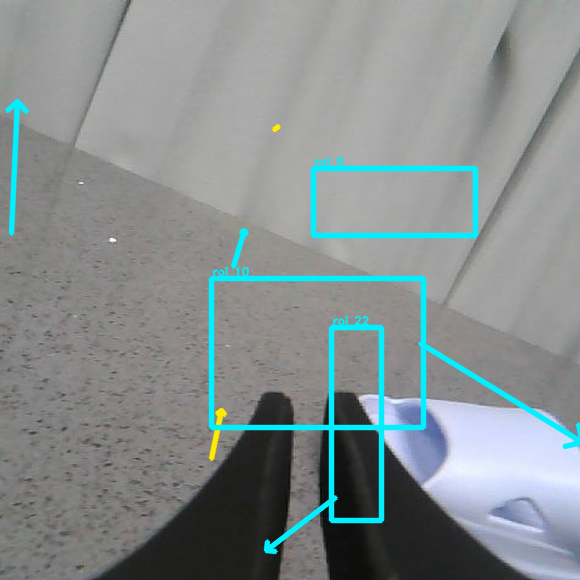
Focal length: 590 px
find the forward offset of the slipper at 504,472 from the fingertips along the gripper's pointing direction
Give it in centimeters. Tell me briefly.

Close to 13.7 centimeters.

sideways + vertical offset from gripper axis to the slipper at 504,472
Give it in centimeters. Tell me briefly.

Approximately 9.5 centimeters to the right and 12.3 centimeters down.

